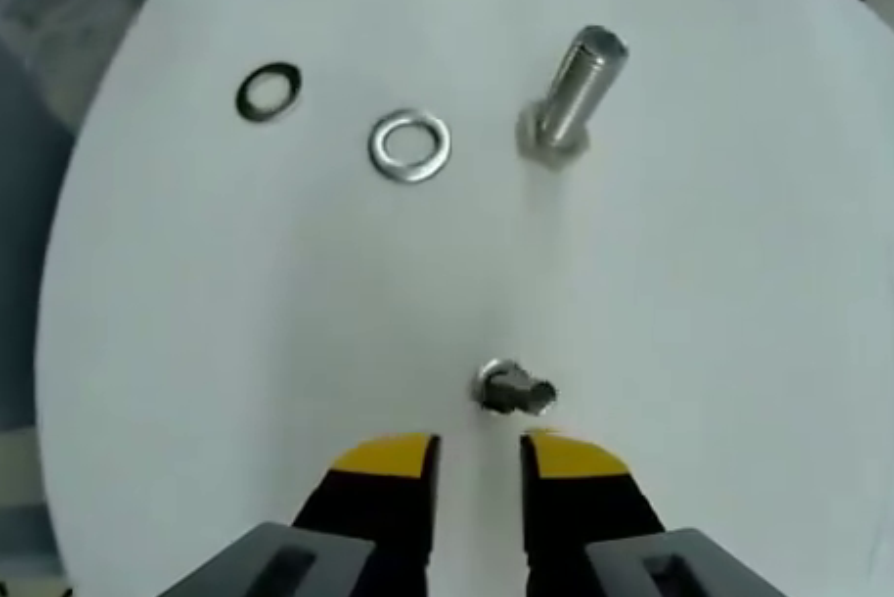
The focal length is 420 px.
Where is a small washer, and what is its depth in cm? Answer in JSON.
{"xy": [284, 69], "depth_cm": 17.5}
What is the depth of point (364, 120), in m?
0.17
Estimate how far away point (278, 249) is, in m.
0.15
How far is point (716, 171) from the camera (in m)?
0.19
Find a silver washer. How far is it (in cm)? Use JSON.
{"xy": [394, 167], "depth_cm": 16.6}
